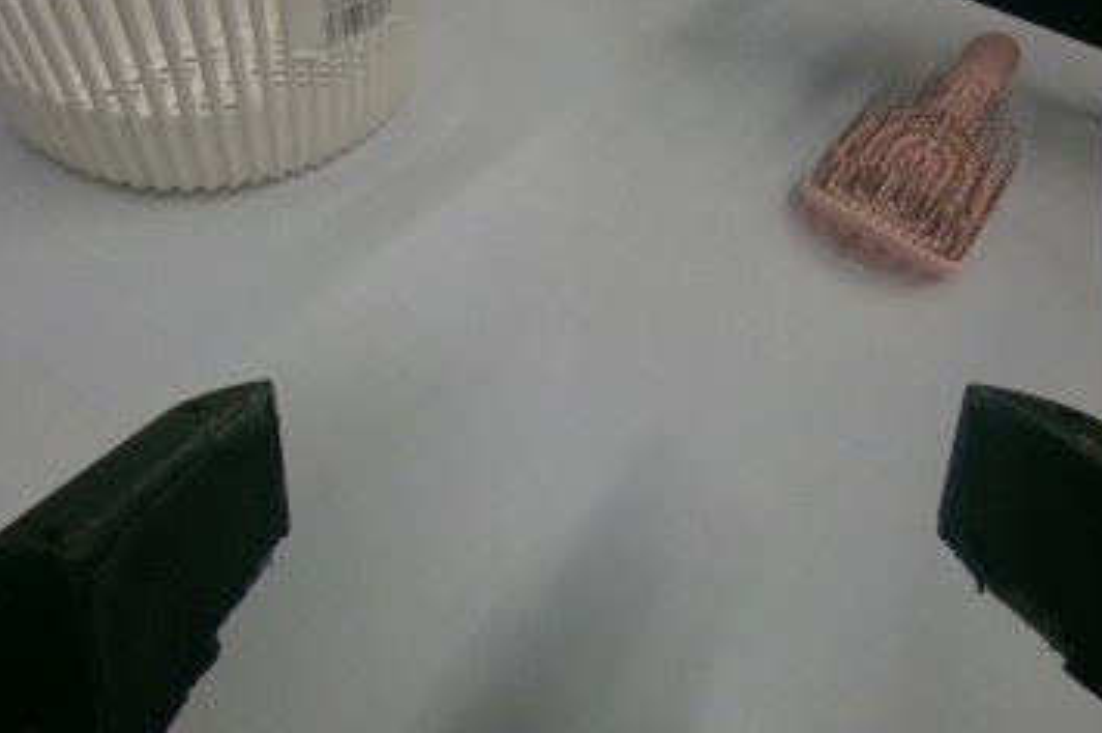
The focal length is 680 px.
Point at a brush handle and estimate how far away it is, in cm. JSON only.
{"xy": [988, 57], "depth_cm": 36.9}
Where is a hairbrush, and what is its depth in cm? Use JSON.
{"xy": [907, 181], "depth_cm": 28.9}
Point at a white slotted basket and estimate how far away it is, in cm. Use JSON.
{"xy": [147, 79], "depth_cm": 19.2}
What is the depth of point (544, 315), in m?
0.222
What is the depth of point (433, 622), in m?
0.156
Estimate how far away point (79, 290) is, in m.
0.198
